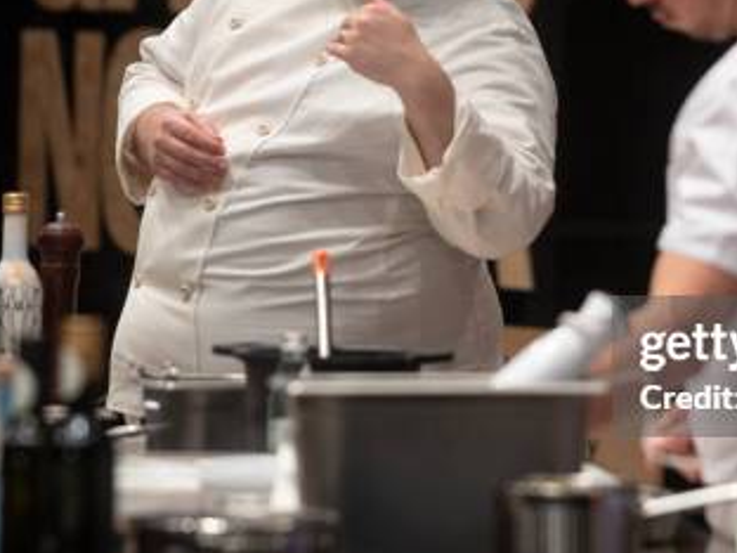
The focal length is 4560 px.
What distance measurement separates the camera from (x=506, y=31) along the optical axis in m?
6.24

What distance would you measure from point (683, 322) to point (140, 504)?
0.54 meters

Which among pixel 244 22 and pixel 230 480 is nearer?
pixel 230 480

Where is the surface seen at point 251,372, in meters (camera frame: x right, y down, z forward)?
(-0.13, 0.10, 5.01)

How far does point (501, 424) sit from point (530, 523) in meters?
0.26

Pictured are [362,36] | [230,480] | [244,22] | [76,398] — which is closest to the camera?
[76,398]

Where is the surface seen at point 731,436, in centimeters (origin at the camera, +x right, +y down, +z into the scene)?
(35, 15, 439)

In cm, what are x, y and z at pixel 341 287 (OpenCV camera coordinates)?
(-4, 1, 615)

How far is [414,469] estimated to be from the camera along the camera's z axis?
3886mm

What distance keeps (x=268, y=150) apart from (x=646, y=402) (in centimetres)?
146

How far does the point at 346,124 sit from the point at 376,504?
230cm

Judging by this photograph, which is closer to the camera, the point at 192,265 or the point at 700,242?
the point at 700,242

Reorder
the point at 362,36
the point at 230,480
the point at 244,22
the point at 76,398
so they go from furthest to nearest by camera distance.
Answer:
the point at 244,22 > the point at 362,36 > the point at 230,480 > the point at 76,398

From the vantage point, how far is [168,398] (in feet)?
16.6

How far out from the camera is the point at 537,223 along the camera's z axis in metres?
5.86

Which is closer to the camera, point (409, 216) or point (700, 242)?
point (700, 242)

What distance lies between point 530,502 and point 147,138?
2658 millimetres

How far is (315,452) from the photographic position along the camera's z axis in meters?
3.89

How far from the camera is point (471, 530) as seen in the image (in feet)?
12.8

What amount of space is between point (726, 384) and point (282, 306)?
175 cm

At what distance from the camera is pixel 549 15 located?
11.2m

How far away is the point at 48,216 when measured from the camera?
37.7ft

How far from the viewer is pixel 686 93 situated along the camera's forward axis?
1166 cm
